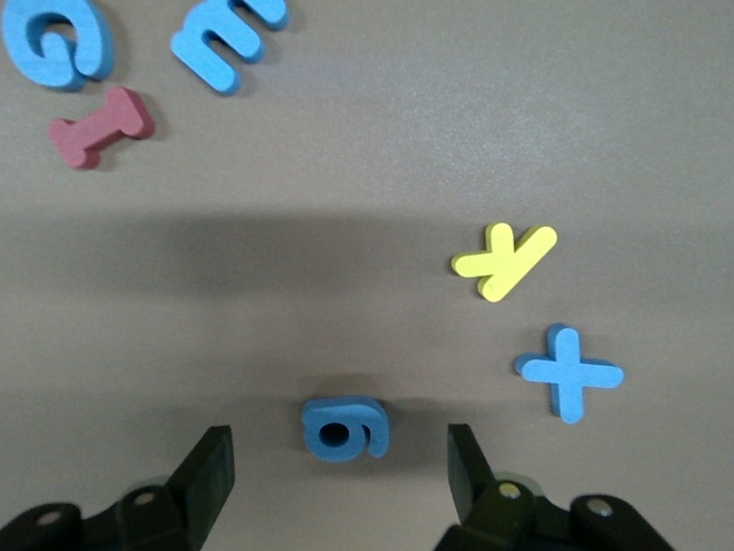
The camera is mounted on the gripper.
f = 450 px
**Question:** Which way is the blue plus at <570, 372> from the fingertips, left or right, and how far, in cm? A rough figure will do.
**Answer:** 8 cm right, more or less.

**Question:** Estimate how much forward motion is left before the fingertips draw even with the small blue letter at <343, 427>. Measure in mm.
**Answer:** Around 12 mm to go.

